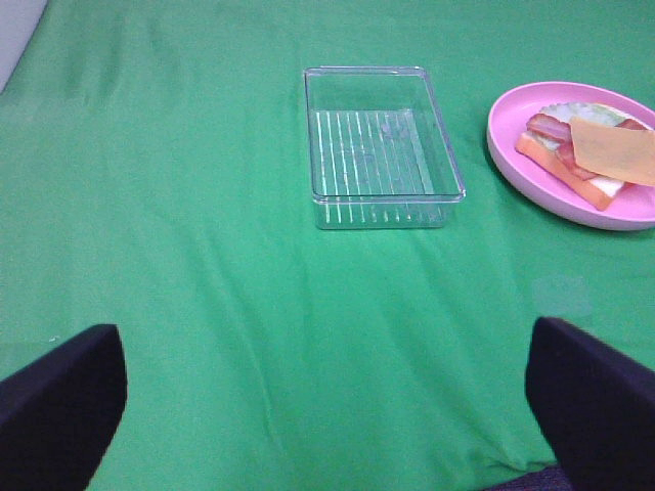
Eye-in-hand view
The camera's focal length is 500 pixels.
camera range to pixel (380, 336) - 39.7 centimetres
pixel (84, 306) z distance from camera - 39.7 centimetres
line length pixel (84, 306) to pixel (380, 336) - 23.2 centimetres
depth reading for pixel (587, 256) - 46.2 centimetres
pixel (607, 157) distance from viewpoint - 50.2 centimetres
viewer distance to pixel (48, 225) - 44.4 centimetres
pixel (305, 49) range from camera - 64.7 centimetres
